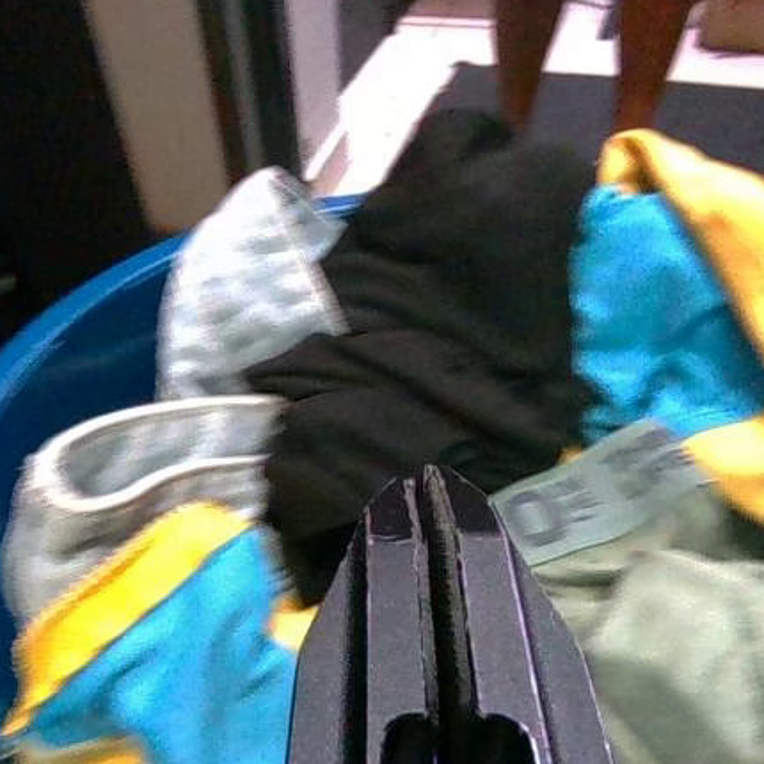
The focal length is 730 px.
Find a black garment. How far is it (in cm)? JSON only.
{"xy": [469, 320], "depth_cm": 26.7}
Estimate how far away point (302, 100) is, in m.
1.111
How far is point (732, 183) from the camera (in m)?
0.260
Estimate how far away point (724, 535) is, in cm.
22.6
